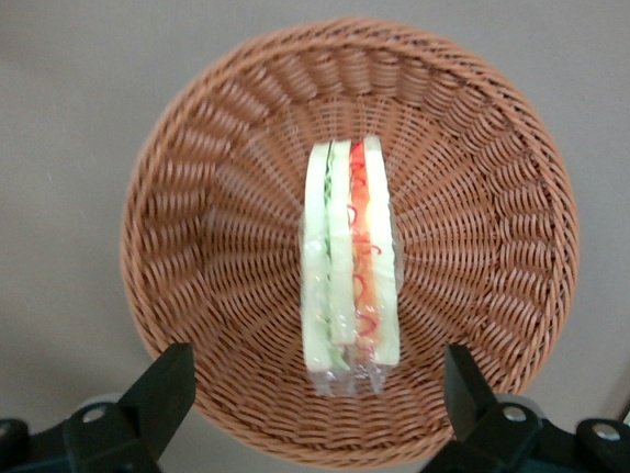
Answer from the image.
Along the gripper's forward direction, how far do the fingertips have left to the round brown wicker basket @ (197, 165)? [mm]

139 millimetres

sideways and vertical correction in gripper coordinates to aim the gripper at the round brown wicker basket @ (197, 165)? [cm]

9.4 centimetres left; 6.5 centimetres up

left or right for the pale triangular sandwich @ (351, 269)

Right

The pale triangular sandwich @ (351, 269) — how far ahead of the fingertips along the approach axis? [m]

0.063 metres

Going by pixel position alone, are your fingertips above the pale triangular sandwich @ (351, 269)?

No

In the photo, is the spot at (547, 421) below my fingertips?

Yes

